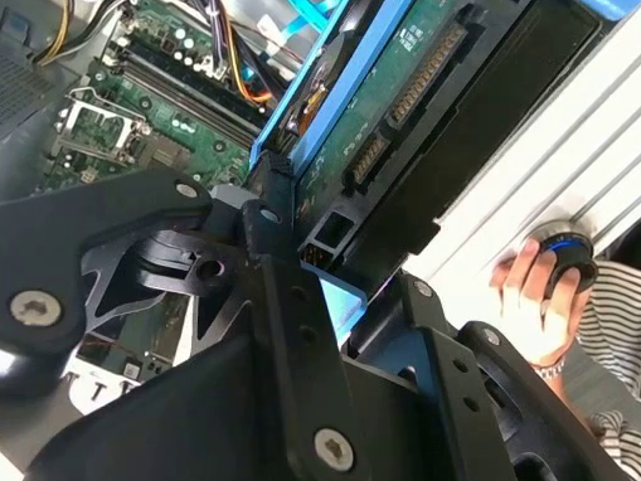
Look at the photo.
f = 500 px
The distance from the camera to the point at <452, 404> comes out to 3.3 inches.
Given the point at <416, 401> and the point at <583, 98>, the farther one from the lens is the point at <583, 98>.
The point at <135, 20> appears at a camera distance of 15.4 inches.
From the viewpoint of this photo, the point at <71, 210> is 3.3 inches away.
